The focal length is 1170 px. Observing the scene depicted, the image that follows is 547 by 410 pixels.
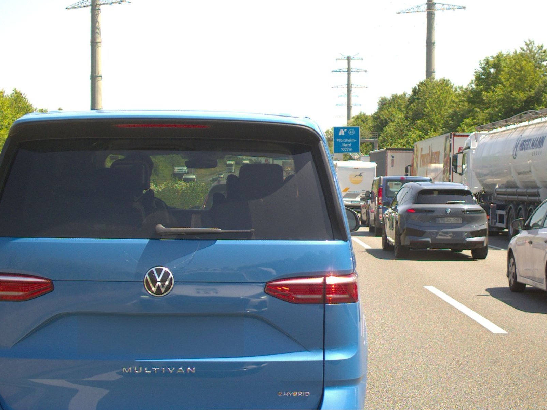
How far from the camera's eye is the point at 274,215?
16.6 ft

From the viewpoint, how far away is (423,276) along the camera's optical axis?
20.3 meters

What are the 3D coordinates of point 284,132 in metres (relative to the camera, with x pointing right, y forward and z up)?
(0.05, 5.02, 0.31)

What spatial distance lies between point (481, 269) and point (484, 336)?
404 inches

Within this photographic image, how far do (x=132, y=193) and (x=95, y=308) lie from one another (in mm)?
692

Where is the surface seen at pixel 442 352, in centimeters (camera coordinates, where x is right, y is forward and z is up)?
(158, 1096, -137)

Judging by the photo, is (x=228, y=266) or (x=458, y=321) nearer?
(x=228, y=266)

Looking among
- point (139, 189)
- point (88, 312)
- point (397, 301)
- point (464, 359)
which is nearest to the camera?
point (88, 312)

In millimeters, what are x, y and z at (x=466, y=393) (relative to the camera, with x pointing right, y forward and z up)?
(1447, 8764, -1404)

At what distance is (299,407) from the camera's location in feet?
16.6

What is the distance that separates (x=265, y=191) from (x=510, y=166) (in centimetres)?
3243

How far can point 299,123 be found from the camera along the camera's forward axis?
550 cm

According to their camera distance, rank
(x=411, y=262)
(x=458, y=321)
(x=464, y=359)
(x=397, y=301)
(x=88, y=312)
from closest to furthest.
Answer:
1. (x=88, y=312)
2. (x=464, y=359)
3. (x=458, y=321)
4. (x=397, y=301)
5. (x=411, y=262)

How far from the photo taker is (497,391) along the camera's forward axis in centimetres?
889

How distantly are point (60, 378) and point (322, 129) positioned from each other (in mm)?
1663

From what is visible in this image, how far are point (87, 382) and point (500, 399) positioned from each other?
4378 millimetres

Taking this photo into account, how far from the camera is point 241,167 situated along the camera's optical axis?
16.7 ft

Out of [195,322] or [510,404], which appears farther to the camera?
[510,404]

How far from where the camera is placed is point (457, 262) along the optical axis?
80.1ft

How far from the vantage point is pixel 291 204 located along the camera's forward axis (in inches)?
202

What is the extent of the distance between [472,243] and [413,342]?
44.5ft

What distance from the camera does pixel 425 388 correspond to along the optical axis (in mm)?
9021

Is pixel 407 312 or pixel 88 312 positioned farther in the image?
pixel 407 312
